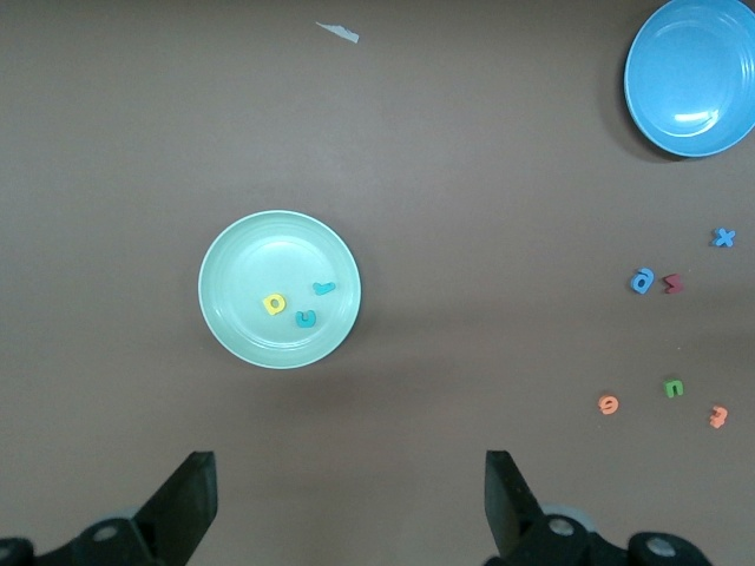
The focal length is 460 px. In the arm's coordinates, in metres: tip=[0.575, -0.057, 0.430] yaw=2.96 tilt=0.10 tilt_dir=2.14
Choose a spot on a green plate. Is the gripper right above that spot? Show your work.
Green plate: pixel (278, 289)
Where the gripper would land: (350, 285)
Gap right in the image ≈ -0.092 m
Gap up in the image ≈ -0.005 m
Image right, in the arm's axes = (cos(yaw), sin(yaw)) = (cos(2.96), sin(2.96)) = (-0.984, 0.181)
Image up, in the arm's axes = (-sin(yaw), cos(yaw)) = (-0.181, -0.984)
Move = gap right · image right + gap up · image up = -0.092 · (-0.984, 0.181) + (-0.005) · (-0.181, -0.984) = (0.091, -0.012) m
New position = tip + move = (0.575, -0.057) + (0.091, -0.012) = (0.666, -0.069) m
Length of the move = √(0.091² + (-0.012)²) = 0.092 m
Lined up (within 0.02 m)? 0.092 ≥ 0.02, so no
